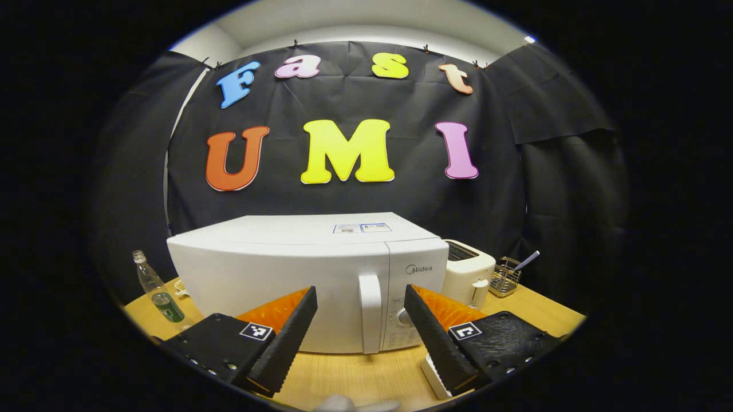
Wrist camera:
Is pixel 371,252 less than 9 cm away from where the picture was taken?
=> Nope
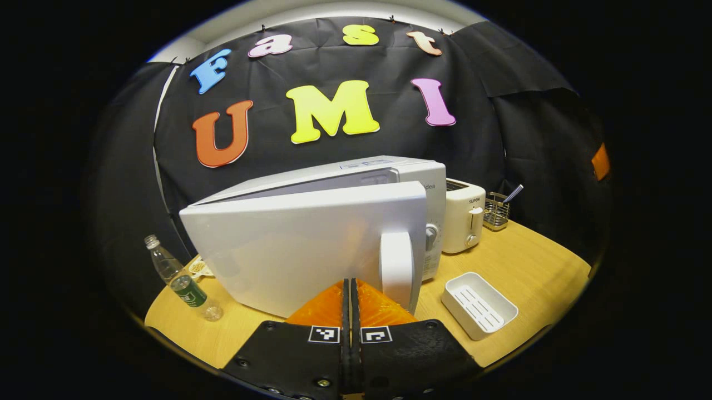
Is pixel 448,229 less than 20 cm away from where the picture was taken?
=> Nope
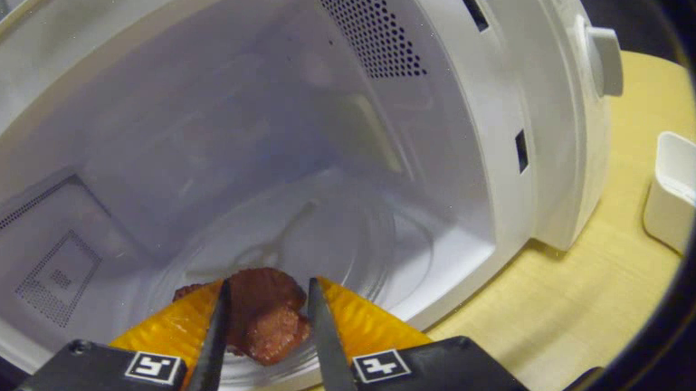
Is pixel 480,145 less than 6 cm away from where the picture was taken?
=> Nope
